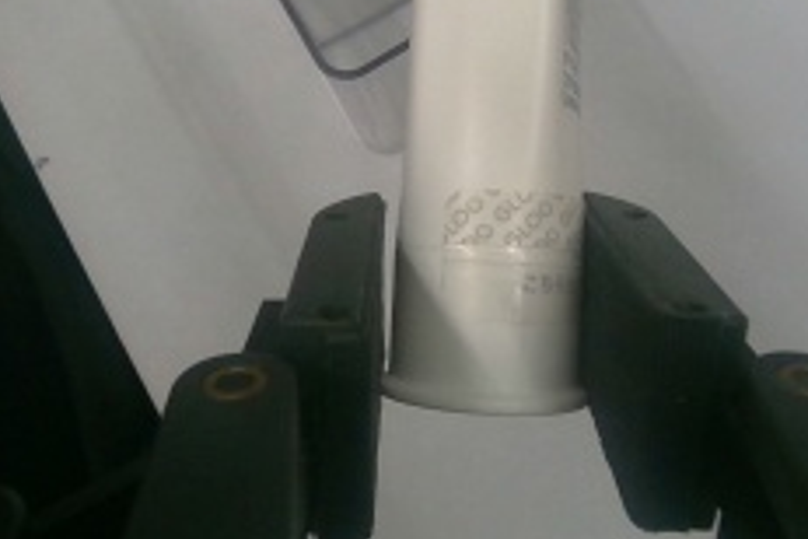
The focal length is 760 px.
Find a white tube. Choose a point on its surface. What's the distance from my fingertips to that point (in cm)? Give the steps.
Where the fingertips would meet: pixel (458, 254), depth: about 11.2 cm
White tube: pixel (494, 201), depth: about 8.9 cm
Ahead = object depth - fingertip depth = 8.9 - 11.2 = -2.3 cm
Right of the fingertips: about 0.2 cm
Down from the fingertips: about -0.8 cm
Distance = sqrt(ahead^2 + right^2 + down^2) = sqrt((-2.3)^2 + 0.2^2 + (-0.8)^2) = 2.4 cm
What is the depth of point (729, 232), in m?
0.237
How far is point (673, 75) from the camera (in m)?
0.244
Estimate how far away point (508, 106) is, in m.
0.090
